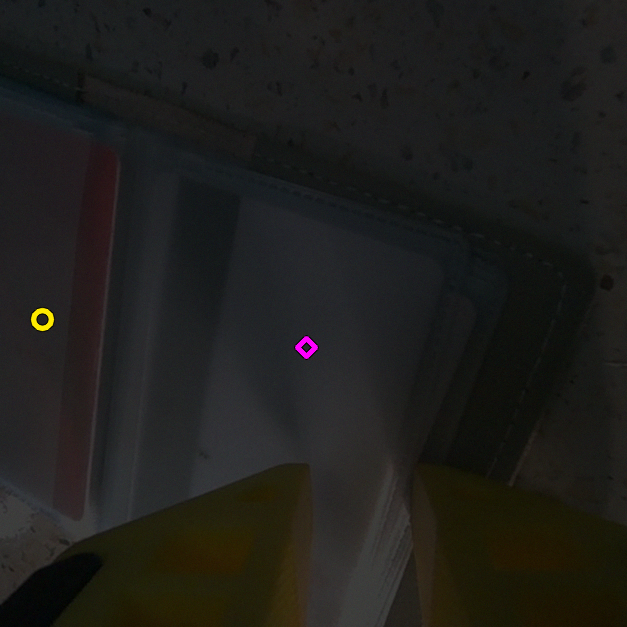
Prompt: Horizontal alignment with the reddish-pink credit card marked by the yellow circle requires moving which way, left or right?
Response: left

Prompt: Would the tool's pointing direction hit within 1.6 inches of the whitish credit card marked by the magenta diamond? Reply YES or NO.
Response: YES

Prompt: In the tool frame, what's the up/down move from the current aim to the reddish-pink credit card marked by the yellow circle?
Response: up: 0.5 inches

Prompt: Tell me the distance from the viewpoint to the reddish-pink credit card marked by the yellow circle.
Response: 4.7 inches

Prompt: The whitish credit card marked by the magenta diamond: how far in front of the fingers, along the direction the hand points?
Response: 0.5 inches

